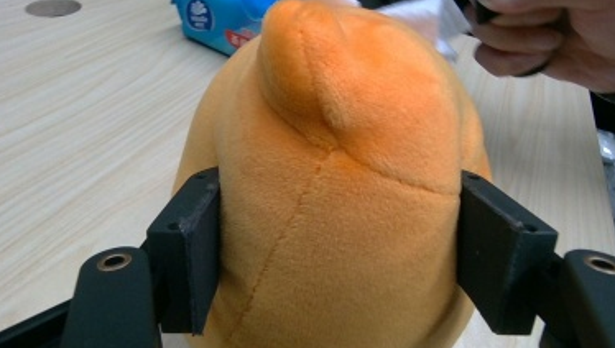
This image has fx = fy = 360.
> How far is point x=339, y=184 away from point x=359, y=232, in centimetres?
1.0 cm
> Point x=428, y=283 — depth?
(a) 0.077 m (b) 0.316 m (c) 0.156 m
a
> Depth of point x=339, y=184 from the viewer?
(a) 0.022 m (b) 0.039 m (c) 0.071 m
c
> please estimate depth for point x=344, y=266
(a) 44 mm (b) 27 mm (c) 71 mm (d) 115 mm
c
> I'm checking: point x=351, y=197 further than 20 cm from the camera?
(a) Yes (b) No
b
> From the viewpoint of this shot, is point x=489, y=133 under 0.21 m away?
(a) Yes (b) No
b
